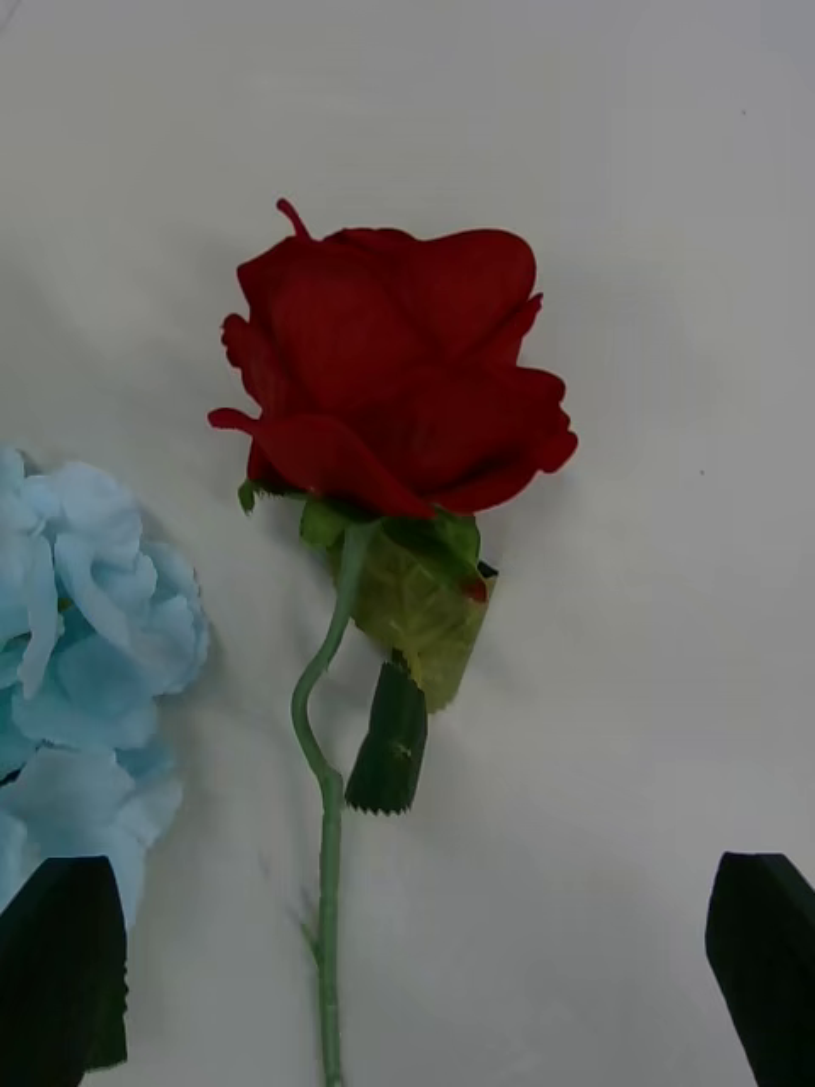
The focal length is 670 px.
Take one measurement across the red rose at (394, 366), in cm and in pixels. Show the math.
True span ≈ 7.6 cm
Edge pixels: (224, 343), (564, 389)
Span in the image = √((564 − 224)² + (389 − 343)²) = 343 px
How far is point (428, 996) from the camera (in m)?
0.208
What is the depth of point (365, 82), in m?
0.182
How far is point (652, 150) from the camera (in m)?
0.179
